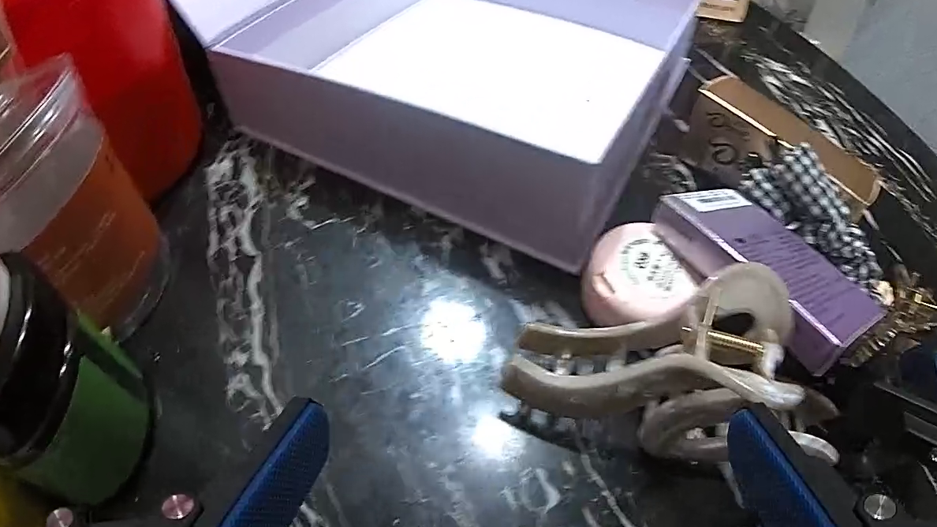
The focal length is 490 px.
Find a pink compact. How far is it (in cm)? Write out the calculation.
Pixel: (633, 278)
Endpoints: (588, 315), (670, 250)
Size in pixels = sqrt((670 - 588)^2 + (315 - 250)^2) = 105 px
Real size: about 4.1 cm
Distance = focal length * real size / size in pixels = 490 * 4.1 / 105 = 19.1 cm
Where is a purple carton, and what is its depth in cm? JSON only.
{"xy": [716, 229], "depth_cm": 16.9}
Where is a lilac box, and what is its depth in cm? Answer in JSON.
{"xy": [497, 86], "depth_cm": 28.0}
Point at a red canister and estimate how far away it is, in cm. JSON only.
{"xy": [142, 93], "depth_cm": 17.5}
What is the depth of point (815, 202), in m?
0.181
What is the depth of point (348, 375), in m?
0.169
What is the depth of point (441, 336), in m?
0.182
